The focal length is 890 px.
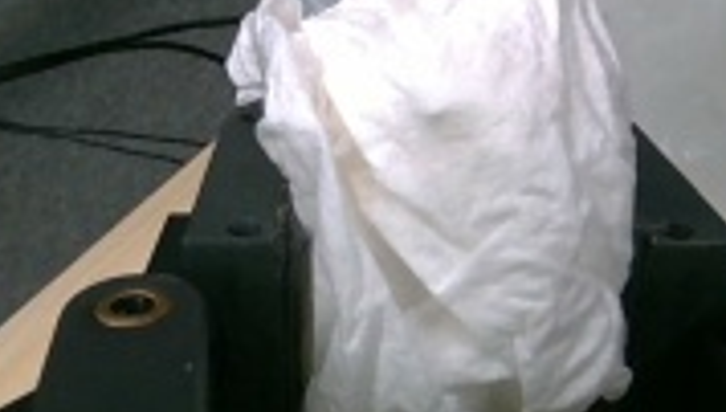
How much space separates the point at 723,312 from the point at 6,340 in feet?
1.57

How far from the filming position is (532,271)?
78 mm

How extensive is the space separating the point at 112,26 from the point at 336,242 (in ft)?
4.98

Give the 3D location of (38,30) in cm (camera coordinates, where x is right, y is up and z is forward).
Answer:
(-58.2, 31.5, 154.7)

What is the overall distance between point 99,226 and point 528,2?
129.8cm

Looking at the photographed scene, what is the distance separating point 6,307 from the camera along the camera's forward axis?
1292 mm

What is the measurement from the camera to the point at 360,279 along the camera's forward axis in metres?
0.08

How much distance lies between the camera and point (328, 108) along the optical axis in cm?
8.5

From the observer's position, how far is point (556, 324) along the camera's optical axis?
0.08m

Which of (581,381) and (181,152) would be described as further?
(181,152)

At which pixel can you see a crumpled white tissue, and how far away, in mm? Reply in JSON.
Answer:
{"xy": [442, 230], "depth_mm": 80}

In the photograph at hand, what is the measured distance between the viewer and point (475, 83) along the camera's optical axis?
0.271 ft

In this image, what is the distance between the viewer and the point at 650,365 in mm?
83

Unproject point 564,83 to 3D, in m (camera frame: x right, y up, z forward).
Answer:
(0.019, 0.012, 0.083)

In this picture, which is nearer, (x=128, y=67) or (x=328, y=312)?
(x=328, y=312)

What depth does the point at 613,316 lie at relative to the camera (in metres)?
0.08
